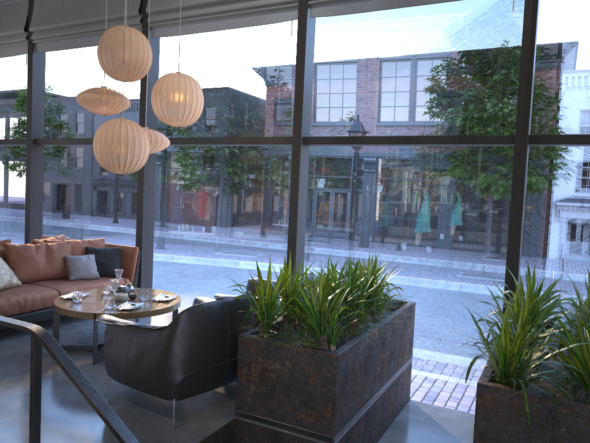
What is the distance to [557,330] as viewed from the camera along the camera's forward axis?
303 cm

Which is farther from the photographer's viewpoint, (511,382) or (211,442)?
(211,442)

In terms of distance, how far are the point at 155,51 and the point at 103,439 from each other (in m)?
4.57

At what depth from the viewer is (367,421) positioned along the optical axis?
3.59m

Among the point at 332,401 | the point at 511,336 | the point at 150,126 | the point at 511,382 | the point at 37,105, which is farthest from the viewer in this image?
the point at 37,105

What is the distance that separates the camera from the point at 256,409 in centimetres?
327

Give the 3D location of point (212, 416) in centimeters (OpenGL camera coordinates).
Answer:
(-54, -127, -332)

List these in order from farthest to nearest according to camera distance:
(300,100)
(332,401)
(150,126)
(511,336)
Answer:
(150,126) > (300,100) > (511,336) > (332,401)

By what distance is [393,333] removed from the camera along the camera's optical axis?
159 inches

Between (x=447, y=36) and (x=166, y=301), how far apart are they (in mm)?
3501

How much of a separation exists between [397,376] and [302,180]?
2.09 meters

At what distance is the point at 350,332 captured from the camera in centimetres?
356

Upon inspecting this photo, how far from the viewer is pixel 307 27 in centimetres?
506

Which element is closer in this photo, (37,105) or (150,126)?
(150,126)

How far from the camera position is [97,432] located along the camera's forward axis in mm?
3031

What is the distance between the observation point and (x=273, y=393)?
10.5 ft

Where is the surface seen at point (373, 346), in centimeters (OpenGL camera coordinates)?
(55, -88, -359)

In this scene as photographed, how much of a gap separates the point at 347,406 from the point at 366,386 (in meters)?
0.35

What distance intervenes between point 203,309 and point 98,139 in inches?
75.1

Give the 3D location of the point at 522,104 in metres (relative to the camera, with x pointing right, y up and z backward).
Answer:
(1.86, 0.96, -4.16)

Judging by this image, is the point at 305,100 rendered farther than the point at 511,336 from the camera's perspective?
Yes

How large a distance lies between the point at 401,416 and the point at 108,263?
3.62 m

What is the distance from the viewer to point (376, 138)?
4.79m
